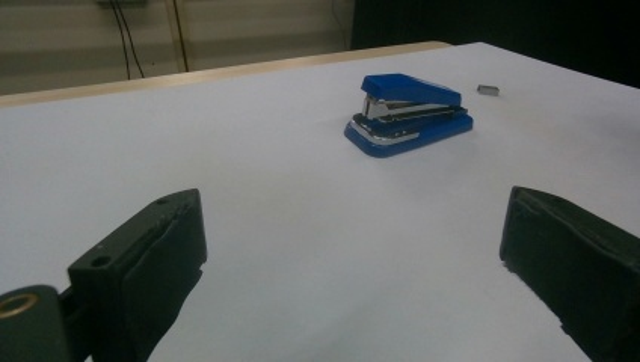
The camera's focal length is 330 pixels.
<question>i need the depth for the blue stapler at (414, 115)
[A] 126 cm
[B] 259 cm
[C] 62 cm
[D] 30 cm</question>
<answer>D</answer>
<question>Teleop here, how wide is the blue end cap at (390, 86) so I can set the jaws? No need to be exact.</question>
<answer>2 cm.</answer>
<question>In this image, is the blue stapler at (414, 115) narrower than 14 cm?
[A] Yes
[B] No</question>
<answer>A</answer>
